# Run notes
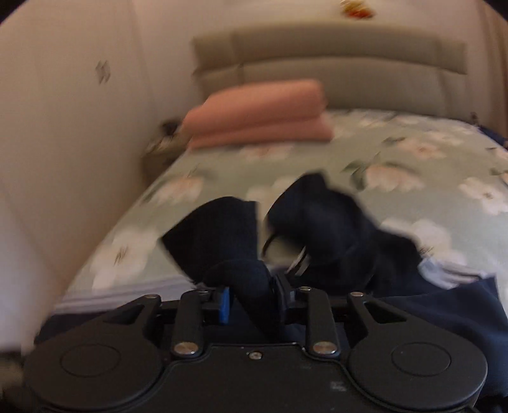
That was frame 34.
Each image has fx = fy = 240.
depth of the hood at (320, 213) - 31.2cm
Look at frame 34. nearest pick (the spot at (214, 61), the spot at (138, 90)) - the spot at (214, 61)
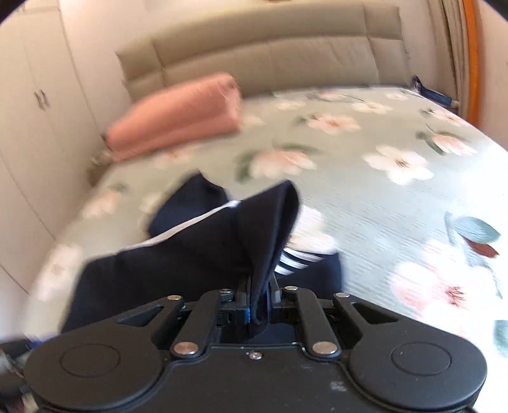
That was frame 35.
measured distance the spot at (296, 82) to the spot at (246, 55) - 33.3cm
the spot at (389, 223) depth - 36.0cm
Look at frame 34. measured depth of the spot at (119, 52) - 108.2cm
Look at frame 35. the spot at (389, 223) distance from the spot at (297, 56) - 121.4cm
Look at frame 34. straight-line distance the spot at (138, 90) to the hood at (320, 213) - 167.2cm
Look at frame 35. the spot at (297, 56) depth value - 110.4cm
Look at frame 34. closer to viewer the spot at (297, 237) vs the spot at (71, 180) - the spot at (297, 237)
